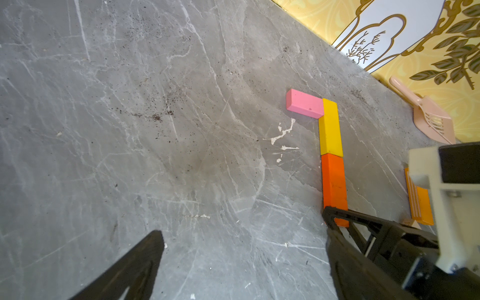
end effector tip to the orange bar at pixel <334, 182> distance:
7 in
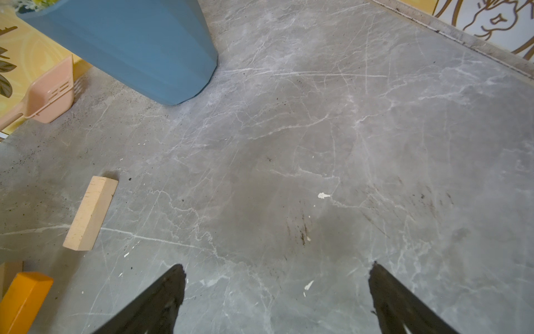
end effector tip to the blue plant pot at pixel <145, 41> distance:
8 in
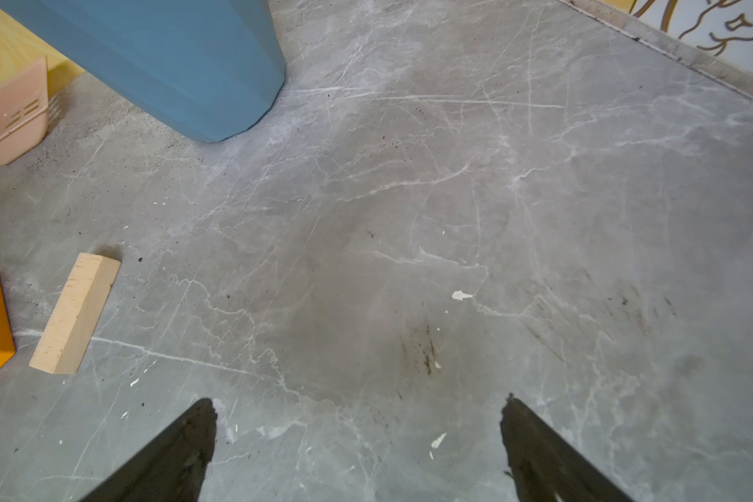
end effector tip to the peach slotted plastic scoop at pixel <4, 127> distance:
17 in
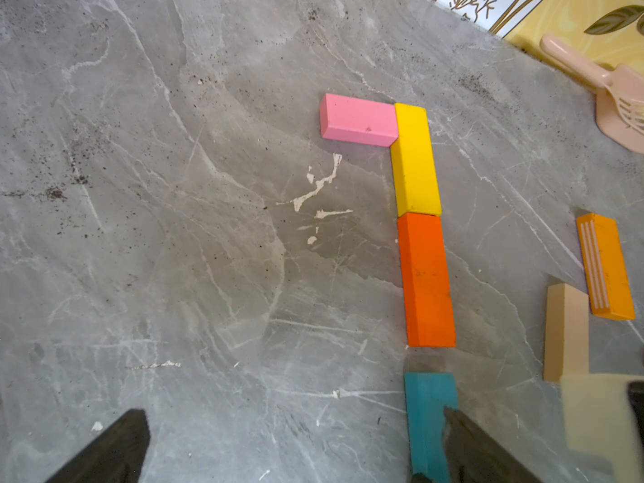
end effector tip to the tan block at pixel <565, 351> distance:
10 in
